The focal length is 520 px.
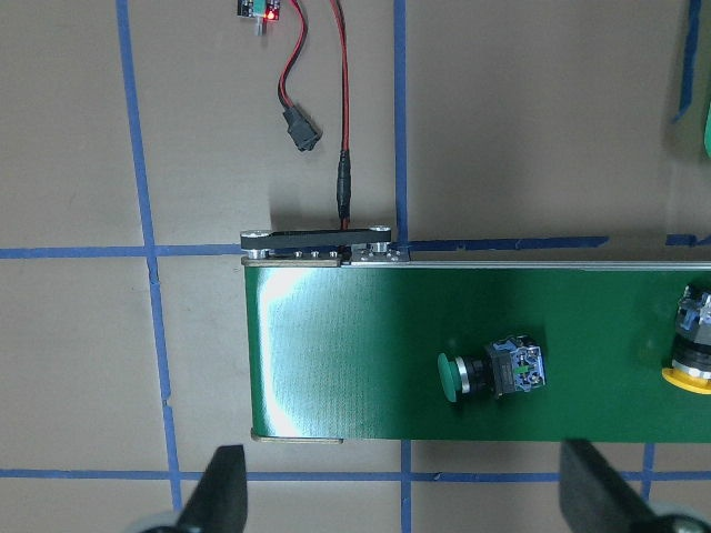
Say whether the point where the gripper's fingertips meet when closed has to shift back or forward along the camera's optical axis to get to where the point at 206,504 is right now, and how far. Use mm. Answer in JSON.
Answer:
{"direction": "back", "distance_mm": 46}

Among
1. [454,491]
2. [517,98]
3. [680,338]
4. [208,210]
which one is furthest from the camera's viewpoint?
[454,491]

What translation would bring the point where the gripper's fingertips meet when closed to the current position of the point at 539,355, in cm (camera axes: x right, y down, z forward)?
(12.9, 1.1, 24.3)

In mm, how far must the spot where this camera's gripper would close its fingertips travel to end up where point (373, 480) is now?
398

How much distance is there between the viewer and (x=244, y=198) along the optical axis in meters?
0.47

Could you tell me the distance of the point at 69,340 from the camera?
51.0cm

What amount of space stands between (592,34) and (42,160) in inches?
19.63

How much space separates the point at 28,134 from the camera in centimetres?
46.9

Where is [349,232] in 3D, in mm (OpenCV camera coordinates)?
(-8, -30, 425)

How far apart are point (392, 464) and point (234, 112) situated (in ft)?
1.22

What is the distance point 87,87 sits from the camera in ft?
1.50

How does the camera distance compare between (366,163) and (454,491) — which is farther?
(454,491)

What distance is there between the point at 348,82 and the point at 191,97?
13.9cm

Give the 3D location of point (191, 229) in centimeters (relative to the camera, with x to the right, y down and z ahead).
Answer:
(-15.6, -3.7, 48.1)

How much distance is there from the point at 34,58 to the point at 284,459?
0.44 metres

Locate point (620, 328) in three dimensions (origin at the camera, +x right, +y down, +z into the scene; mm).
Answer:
(208, 47, 409)

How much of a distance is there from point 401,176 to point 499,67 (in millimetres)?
123

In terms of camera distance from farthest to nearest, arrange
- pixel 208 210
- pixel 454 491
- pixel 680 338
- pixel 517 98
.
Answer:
pixel 454 491, pixel 208 210, pixel 517 98, pixel 680 338

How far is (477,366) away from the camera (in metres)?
0.41

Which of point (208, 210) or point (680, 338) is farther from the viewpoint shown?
point (208, 210)

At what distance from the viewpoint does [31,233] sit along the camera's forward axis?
1.604ft

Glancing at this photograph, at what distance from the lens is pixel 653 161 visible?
0.45 m

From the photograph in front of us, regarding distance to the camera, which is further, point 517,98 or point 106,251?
point 106,251

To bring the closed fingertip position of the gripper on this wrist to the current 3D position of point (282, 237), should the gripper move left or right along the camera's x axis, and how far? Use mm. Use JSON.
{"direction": "left", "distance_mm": 73}

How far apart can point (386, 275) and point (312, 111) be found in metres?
0.16

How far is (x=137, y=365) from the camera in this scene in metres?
0.51

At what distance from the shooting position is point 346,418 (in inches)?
17.01
